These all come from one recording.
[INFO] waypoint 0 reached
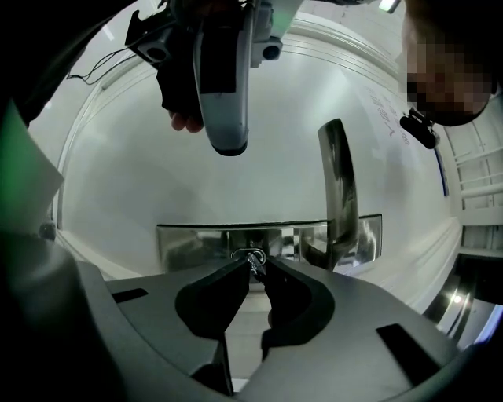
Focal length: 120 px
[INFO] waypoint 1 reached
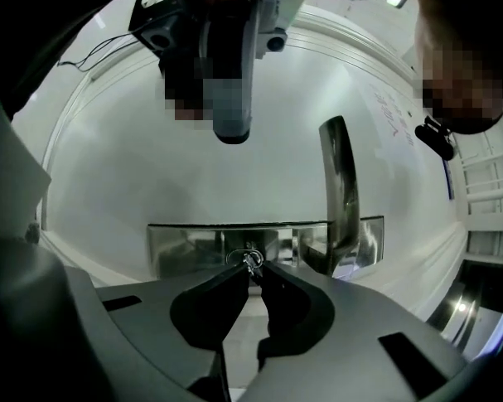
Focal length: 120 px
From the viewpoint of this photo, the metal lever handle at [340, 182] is 77 mm away.
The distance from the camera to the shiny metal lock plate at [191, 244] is 134 mm.
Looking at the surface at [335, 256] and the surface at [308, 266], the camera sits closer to the surface at [335, 256].
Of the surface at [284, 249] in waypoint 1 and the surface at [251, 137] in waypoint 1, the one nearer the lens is the surface at [284, 249] in waypoint 1.
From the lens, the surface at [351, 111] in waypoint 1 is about 156 mm away.
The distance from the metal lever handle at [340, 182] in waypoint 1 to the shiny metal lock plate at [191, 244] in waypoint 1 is 158 mm.
